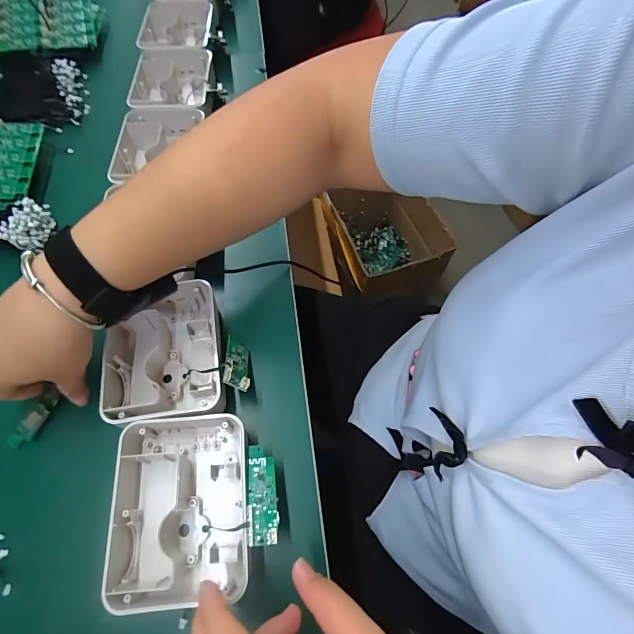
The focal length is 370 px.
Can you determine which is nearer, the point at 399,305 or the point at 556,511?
the point at 556,511

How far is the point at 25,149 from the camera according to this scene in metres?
0.419

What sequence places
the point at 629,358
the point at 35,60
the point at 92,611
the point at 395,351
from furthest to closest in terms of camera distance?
the point at 35,60, the point at 395,351, the point at 92,611, the point at 629,358

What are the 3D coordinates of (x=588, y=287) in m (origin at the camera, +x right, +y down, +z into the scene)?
(0.145, -0.016, 0.213)

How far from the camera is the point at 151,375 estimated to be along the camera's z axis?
1.085 feet

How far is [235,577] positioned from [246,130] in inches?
12.62

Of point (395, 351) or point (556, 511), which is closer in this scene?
point (556, 511)

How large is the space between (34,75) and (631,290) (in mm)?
708

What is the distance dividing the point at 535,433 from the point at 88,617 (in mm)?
346

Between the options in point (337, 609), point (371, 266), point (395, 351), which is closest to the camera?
point (337, 609)

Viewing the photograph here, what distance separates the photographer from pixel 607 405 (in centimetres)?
19.7

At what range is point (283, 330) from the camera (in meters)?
0.406

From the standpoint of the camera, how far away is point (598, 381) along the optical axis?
0.200m

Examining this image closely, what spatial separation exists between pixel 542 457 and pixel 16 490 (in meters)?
0.397

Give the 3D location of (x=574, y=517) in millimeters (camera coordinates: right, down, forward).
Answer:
(135, 107, 205)

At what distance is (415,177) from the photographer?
0.248 metres

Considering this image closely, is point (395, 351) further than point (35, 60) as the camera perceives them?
No

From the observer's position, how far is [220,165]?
9.19 inches

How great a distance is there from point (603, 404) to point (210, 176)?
25.5 centimetres

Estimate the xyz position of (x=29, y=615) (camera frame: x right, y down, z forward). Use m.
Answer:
(-0.220, 0.227, 0.254)

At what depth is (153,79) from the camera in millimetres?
513

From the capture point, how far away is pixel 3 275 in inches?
14.56

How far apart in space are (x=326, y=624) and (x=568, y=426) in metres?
0.175
